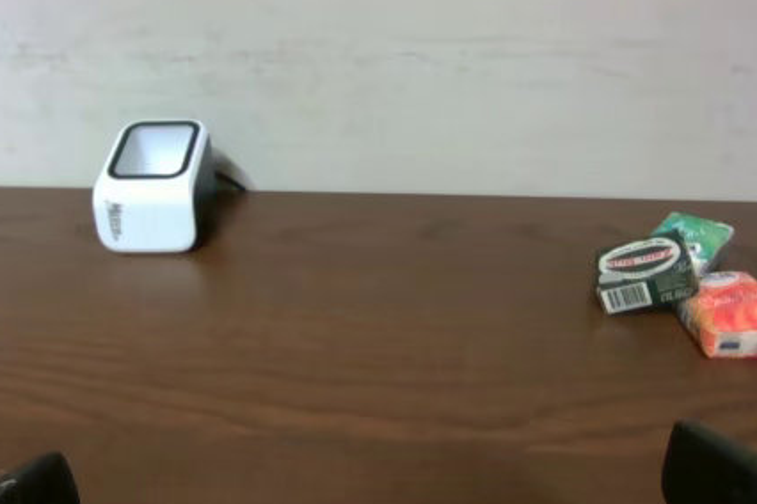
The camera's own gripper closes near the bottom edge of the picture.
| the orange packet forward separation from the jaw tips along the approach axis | 25.7 centimetres |
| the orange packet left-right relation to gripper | right |
